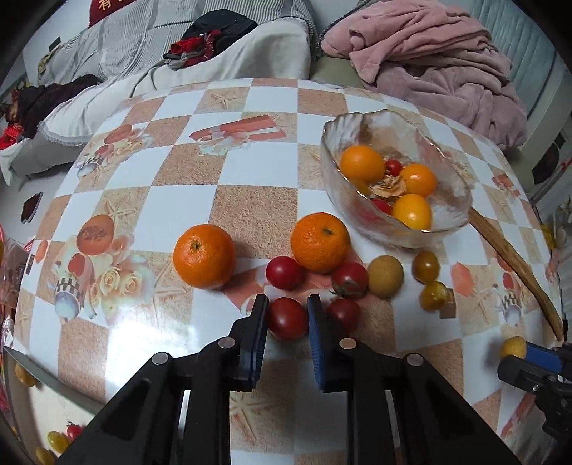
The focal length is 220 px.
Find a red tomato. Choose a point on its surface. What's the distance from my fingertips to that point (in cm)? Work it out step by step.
Where the fingertips would meet: at (287, 301), depth ≈ 13.1 cm
Red tomato: at (286, 318), depth ≈ 10.8 cm
Ahead = object depth - fingertip depth = 10.8 - 13.1 = -2.3 cm
Right of the fingertips ≈ 0.0 cm
Down from the fingertips ≈ 0.3 cm
Total distance = √(ahead² + right² + down²) = √((-2.3)² + 0.0² + 0.3²) = 2.3 cm
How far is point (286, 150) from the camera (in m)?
0.196
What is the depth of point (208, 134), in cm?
20.5
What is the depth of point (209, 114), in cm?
22.4
